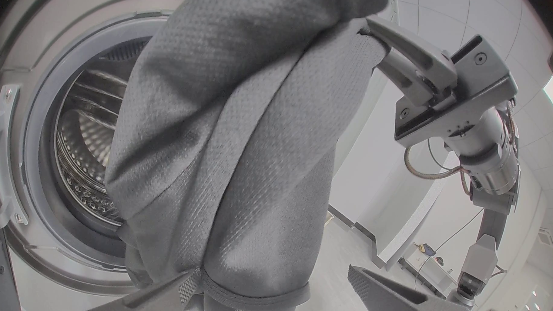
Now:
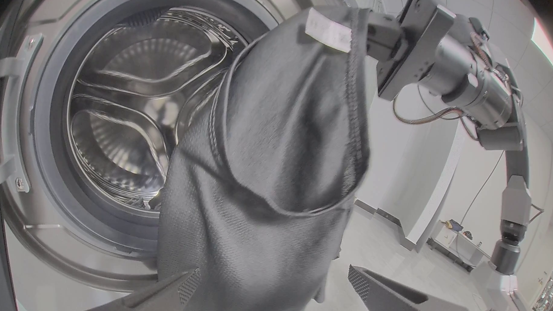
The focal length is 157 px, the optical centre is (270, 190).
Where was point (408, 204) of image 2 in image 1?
[385, 223]
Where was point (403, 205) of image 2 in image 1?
[380, 223]
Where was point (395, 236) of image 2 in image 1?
[368, 251]
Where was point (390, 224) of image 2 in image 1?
[365, 239]
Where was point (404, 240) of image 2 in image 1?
[375, 257]
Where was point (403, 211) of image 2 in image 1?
[379, 229]
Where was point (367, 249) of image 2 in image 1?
[337, 263]
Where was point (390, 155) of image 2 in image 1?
[375, 173]
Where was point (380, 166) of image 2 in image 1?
[364, 182]
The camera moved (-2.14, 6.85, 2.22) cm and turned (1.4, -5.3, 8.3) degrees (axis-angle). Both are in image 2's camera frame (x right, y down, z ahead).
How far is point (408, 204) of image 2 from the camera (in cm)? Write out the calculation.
Match in image 1: (385, 223)
Lens distortion: too large to triangulate
Depth ≈ 186.5 cm
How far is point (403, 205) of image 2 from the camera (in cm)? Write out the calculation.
Match in image 1: (380, 223)
Lens distortion: too large to triangulate
Depth ≈ 194.4 cm
